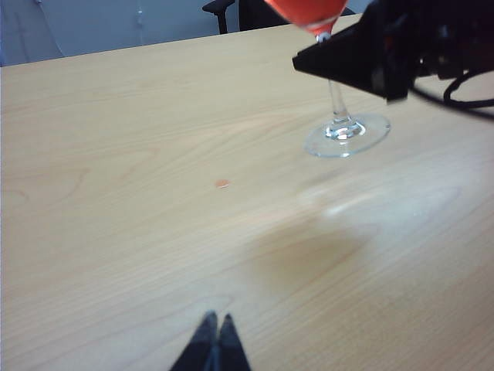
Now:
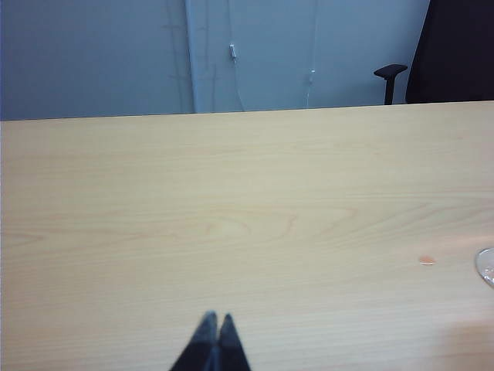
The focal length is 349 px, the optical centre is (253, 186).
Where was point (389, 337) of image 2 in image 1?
[177, 267]
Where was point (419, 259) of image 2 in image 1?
[215, 184]
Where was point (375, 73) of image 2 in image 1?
[203, 8]
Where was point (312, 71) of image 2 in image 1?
[140, 12]
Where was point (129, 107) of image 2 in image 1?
out of view
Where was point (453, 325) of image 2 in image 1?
[240, 238]
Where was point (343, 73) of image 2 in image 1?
[173, 11]
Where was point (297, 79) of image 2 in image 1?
[124, 21]
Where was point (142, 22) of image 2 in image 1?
out of view
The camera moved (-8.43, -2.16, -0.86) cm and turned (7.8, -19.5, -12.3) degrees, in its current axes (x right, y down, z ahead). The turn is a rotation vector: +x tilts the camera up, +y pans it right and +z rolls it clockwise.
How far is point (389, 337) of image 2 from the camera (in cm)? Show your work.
Match in image 1: (177, 267)
Lens distortion: small
Without the rotation = (177, 267) rotated by (-7.8, 19.5, 12.3) degrees = (275, 311)
Shift in x = 275 - 389 = -114 px
Pixels from centre = 275 - 253 = 22 px
Depth = (focal length × move right - pixels from centre × move ahead) / shift = (349 × (-8.43) - 22 × (-0.86)) / (-114) = (-2942.07 - (-18.92)) / (-114) = -2923.15 / (-114) = 25.6 cm
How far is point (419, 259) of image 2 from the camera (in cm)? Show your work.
Match in image 1: (215, 184)
Lens distortion: small
Without the rotation = (215, 184) rotated by (-7.8, 19.5, 12.3) degrees = (331, 237)
Shift in x = 331 - 419 = -88 px
Pixels from centre = 331 - 253 = 78 px
Depth = (focal length × move right - pixels from centre × move ahead) / shift = (349 × (-8.43) - 78 × (-0.86)) / (-88) = (-2942.07 - (-67.08)) / (-88) = -2874.99 / (-88) = 32.7 cm
